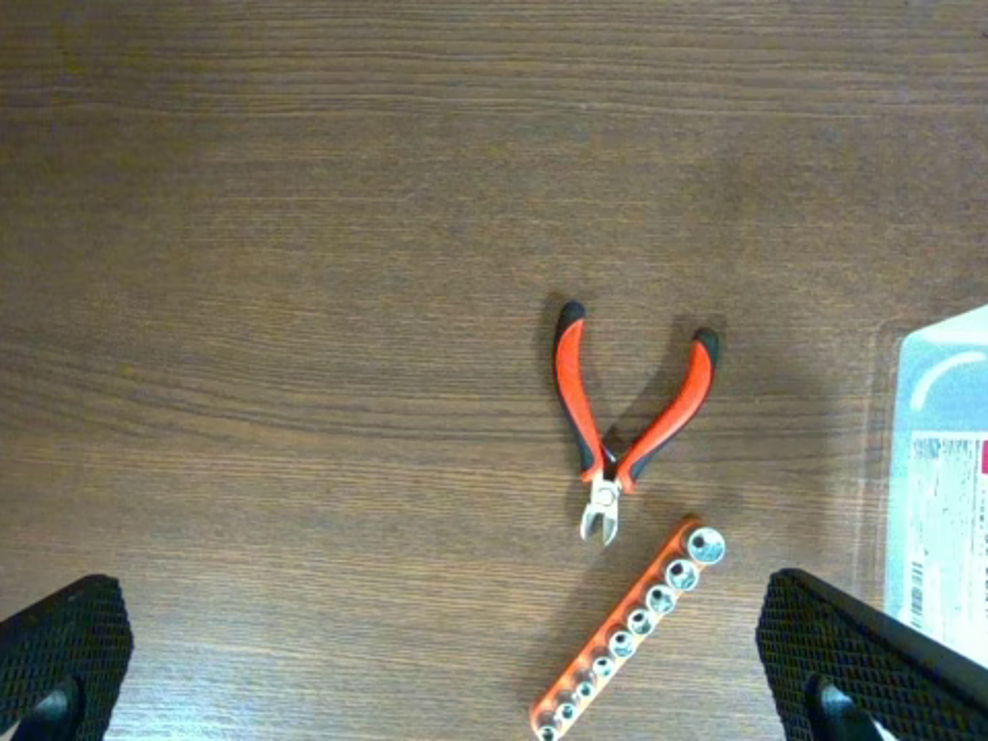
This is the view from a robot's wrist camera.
If this photo were flipped left to right, which half would the orange socket rail seen at x=690, y=552 appear in, right or left?

left

Does dragging the orange socket rail seen at x=690, y=552 rightward take it away from the middle of the image?

yes

